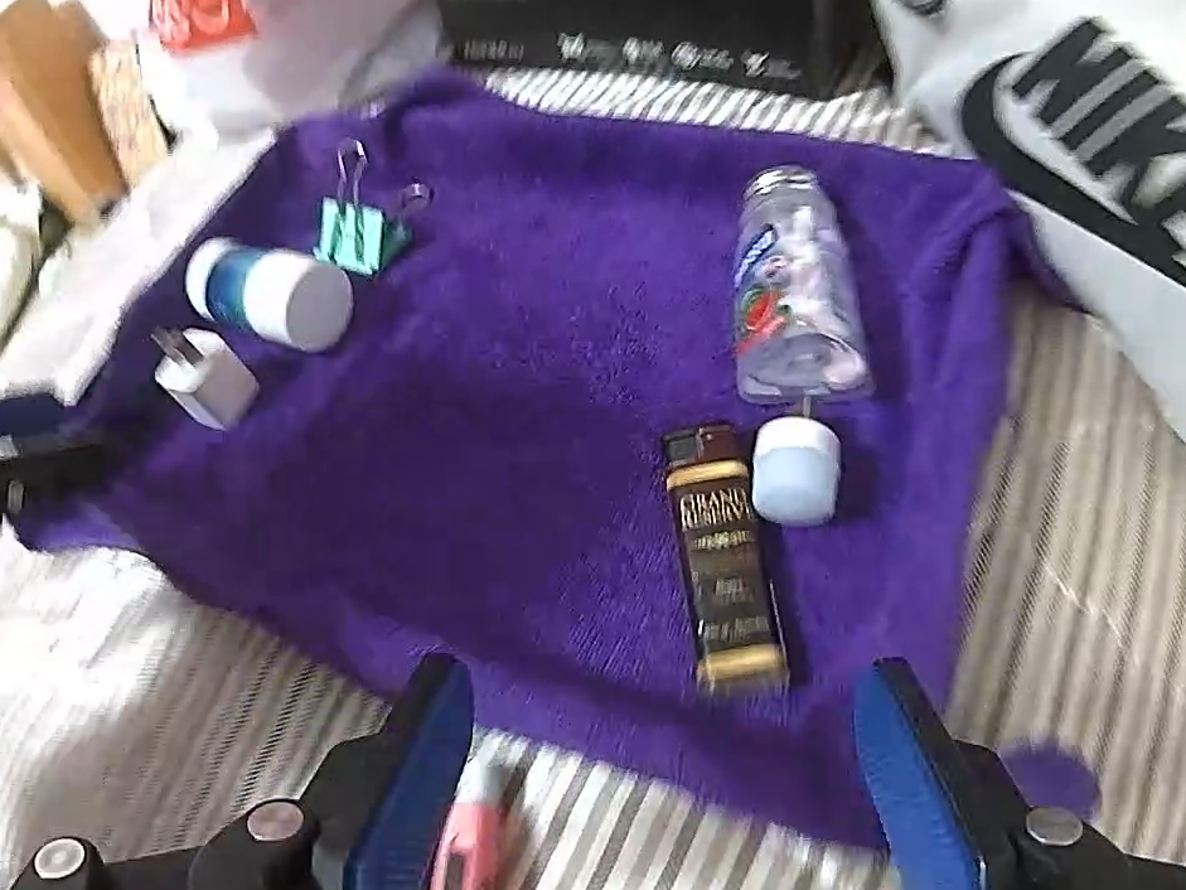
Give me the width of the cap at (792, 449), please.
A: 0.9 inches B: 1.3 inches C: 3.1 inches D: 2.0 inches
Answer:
A
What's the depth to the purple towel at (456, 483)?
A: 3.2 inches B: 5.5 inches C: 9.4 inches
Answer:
C
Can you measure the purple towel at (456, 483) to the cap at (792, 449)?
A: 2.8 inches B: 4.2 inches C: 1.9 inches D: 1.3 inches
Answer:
B
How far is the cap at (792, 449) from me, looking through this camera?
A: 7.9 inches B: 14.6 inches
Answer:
A
